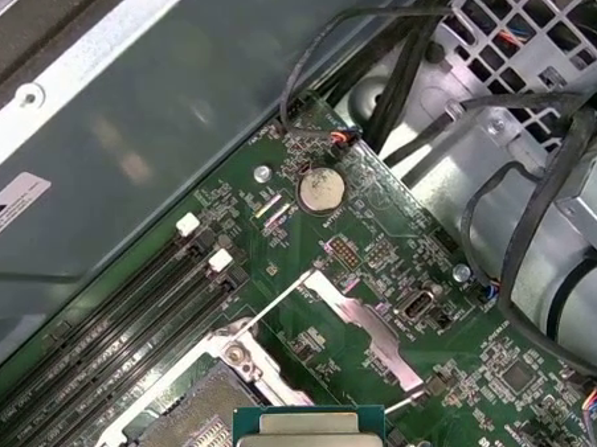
Input: How far off is the cover at (364, 328) from whoever took this picture, in m?
Output: 0.235 m, roughly.
Input: Is the camera closer to pixel (530, 348) than to pixel (220, 36)? True or false?
Output: false
Input: Need depth of pixel (479, 213) from the camera. Report lengths in m.
Output: I'd estimate 0.259 m.
Input: Depth to pixel (348, 128), please. Report lengths in m.
Output: Around 0.230 m.
